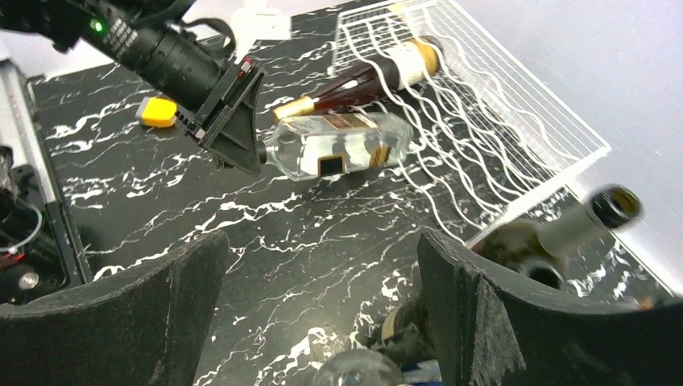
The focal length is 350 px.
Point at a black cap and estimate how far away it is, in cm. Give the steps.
Pixel: (615, 205)
Edge pixels: (603, 188), (628, 222)
Size in the image = √((628 - 603)² + (222 - 188)²) = 42 px
Actual size ≈ 2.6 cm
Depth = focal length · actual size / size in the image = 350 · 2.6 / 42 = 21.7 cm
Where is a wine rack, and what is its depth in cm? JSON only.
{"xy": [498, 130], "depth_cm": 64.6}
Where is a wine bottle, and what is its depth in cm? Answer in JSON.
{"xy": [354, 88], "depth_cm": 57.8}
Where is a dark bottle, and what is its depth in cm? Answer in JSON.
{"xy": [527, 245], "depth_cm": 29.3}
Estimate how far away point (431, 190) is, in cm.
56.3
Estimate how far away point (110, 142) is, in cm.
52.7
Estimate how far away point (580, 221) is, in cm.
24.4
